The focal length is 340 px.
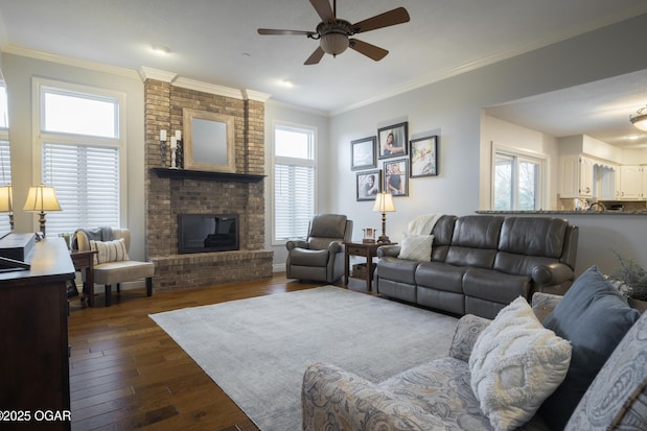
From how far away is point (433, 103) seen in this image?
5016mm

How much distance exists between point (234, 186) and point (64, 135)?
7.72 feet

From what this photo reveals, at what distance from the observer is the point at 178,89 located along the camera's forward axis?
5.22 metres

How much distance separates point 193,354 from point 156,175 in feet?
10.3

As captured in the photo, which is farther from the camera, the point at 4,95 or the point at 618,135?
the point at 618,135

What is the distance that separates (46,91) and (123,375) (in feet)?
13.2

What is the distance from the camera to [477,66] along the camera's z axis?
4.45 metres

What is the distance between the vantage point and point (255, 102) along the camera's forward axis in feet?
19.3

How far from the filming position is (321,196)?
6971mm

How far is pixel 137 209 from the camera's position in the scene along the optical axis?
5021 millimetres

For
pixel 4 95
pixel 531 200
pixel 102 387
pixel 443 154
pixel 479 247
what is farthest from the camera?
pixel 531 200

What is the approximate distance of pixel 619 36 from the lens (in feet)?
10.9

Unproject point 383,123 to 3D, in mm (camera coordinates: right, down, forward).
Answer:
(1008, -1555, 5804)

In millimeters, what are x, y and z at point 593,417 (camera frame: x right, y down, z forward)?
(512, 385, 651)

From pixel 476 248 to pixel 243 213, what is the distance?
3.70 m

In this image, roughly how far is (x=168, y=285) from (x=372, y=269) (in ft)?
9.57

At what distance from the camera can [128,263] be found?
4.40 meters

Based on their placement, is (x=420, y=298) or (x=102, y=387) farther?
(x=420, y=298)

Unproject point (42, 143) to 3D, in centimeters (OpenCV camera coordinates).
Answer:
(-355, -91, 438)

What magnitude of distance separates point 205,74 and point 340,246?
10.6ft

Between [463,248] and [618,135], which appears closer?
[463,248]

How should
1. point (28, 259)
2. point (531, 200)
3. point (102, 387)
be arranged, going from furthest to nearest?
point (531, 200) → point (102, 387) → point (28, 259)

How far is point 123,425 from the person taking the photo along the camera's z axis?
6.04ft
